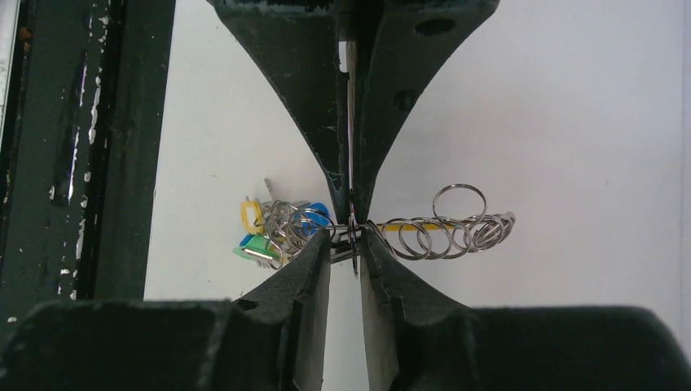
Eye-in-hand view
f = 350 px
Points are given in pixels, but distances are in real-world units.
Prompt: how far apart the spot at [520, 84] and the spot at [261, 138]
Response: 30 cm

Prompt: Is the spot at [517, 23] less than 76 cm away from where the picture was taken? Answer yes or no.
Response: yes

Prompt: Distance of the spot at [520, 84] from camera < 30 cm? Answer yes or no.
Response: no

Prompt: What's the range from the camera to the spot at [118, 57]?
Response: 25 cm

Prompt: Estimate how far from the lens the spot at [184, 66] is.
Response: 27 cm

Prompt: please estimate depth for the spot at [268, 178]
Response: 29 cm

Prompt: From the spot at [116, 186], how far is the spot at [184, 66]?
Response: 10 cm

Prompt: The spot at [116, 186] — depth?
Response: 25 cm

